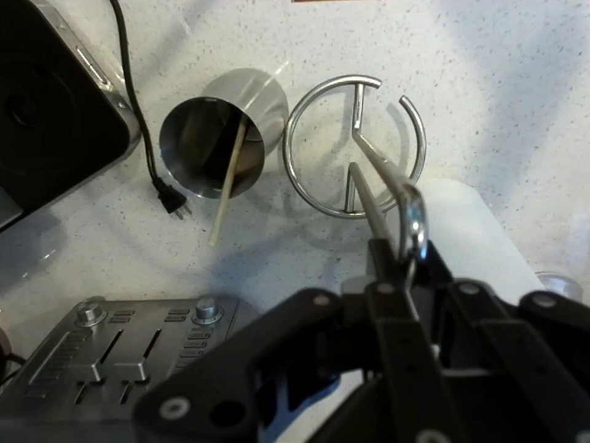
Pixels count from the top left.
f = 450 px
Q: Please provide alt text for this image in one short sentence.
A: A gripper reaches over a kitchen counter with metal items and appliances.
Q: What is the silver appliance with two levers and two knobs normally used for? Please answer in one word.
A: Toasting
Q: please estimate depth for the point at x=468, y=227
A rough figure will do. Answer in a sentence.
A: The camera depth at the point at x=468, y=227 is 385 mm.
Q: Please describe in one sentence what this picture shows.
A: A black robotic gripper is positioned above a speckled white countertop that holds a metal wire stand, a metal cup containing a thin stick, a toaster with two levers, an unplugged power cord and part of a dark appliance.
